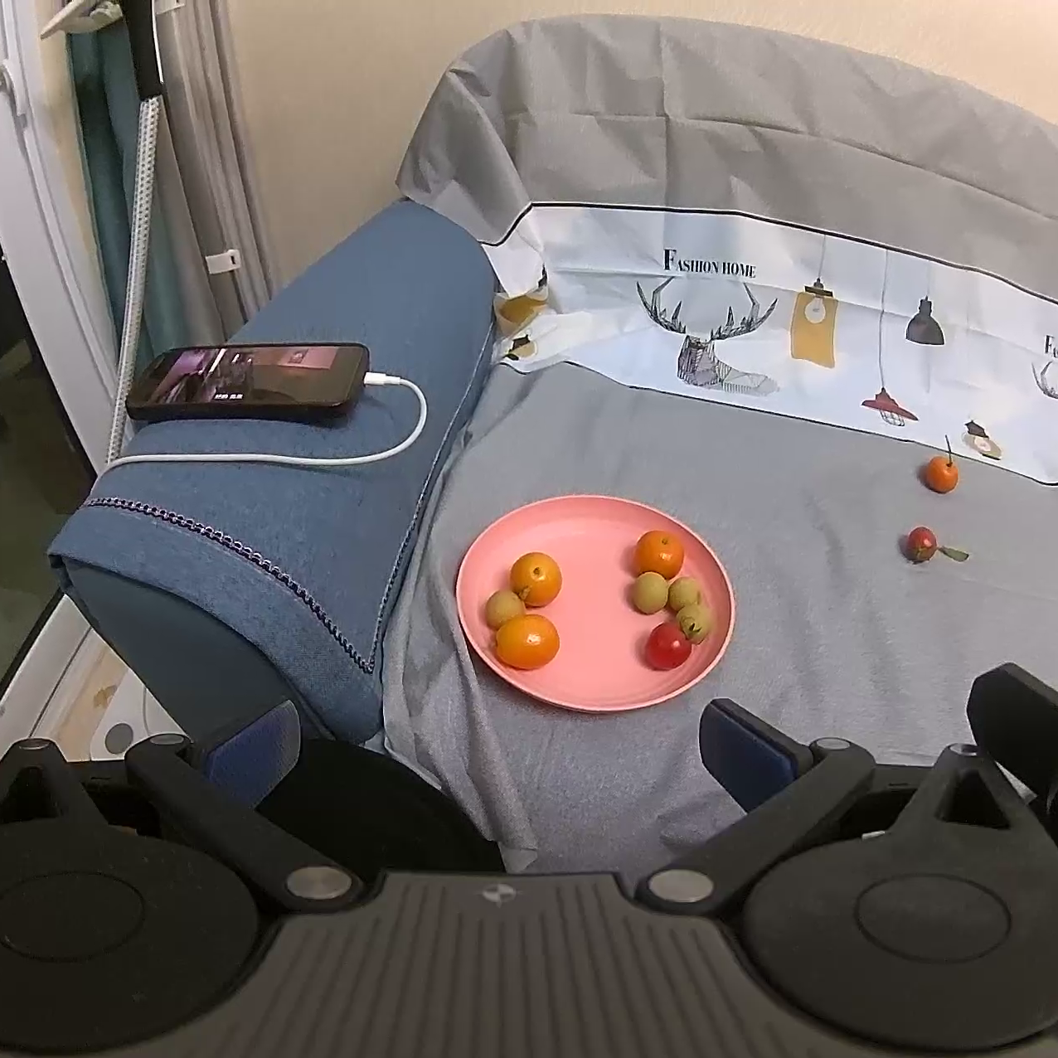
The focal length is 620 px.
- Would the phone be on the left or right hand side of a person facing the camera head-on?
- right
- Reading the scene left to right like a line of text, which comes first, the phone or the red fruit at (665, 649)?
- the phone
